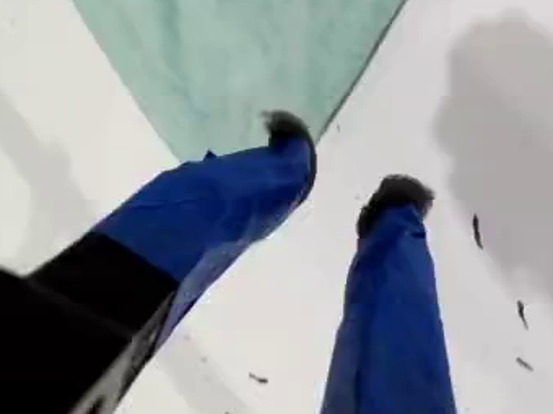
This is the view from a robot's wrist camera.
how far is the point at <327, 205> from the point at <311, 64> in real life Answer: 5.1 cm
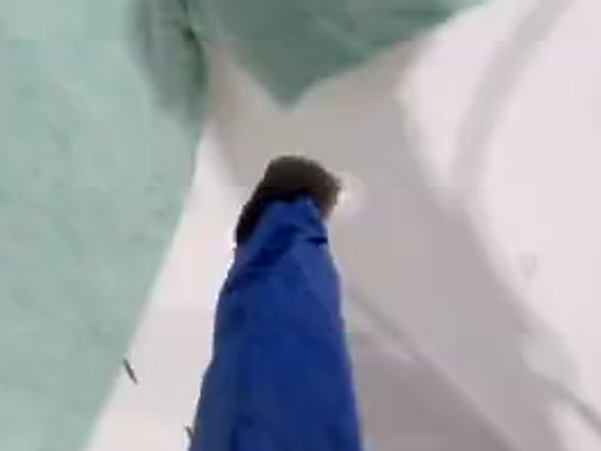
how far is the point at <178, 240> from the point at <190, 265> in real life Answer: 0.8 cm
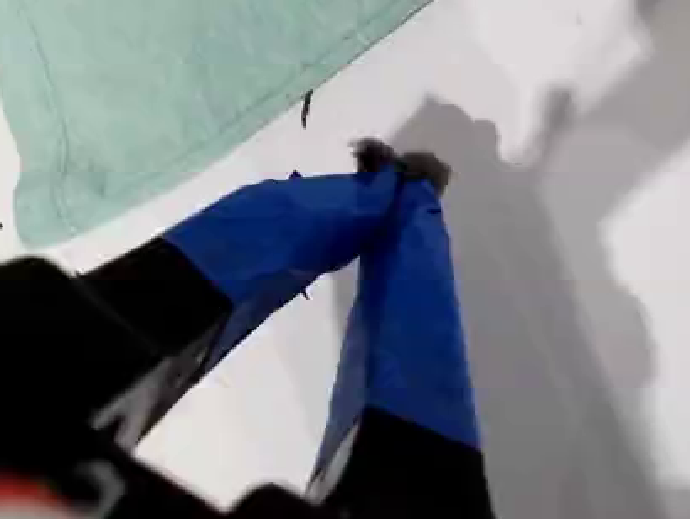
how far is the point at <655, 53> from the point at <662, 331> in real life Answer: 5.5 cm
